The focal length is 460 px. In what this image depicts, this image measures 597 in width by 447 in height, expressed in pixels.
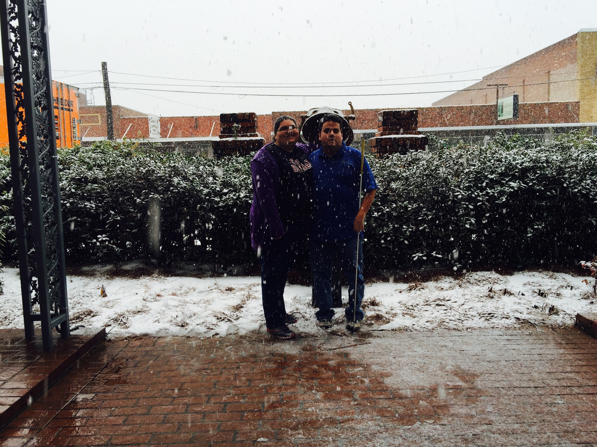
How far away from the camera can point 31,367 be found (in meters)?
3.27

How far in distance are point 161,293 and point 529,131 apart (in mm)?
29290

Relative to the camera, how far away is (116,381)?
10.5ft

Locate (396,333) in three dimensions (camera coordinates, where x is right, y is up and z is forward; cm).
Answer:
(85, -95, 402)

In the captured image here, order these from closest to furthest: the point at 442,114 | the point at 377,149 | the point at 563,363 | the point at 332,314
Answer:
the point at 563,363
the point at 332,314
the point at 377,149
the point at 442,114

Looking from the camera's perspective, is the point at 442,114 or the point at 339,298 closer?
the point at 339,298

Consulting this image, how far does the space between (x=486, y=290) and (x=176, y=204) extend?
3.72m

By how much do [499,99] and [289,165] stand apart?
39.0 m

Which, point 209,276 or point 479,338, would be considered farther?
point 209,276

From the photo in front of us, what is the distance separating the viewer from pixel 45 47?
349cm

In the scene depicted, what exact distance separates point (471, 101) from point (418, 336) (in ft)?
185

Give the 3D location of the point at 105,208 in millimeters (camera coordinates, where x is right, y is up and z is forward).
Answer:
(-2431, 190, 5811)

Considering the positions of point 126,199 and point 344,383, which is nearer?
point 344,383

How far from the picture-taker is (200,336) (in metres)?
4.02

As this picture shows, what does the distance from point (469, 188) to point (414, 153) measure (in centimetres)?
103

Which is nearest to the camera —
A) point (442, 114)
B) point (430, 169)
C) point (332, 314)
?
point (332, 314)

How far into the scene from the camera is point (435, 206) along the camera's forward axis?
549 centimetres

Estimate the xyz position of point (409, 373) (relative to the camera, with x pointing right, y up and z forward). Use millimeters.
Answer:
(772, -1046, 3221)

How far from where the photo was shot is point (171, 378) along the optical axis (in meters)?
3.24

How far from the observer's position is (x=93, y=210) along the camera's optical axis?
5.76m

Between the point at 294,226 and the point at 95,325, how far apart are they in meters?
2.08

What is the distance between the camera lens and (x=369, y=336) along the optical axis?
3.95 m

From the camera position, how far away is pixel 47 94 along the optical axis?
11.6ft
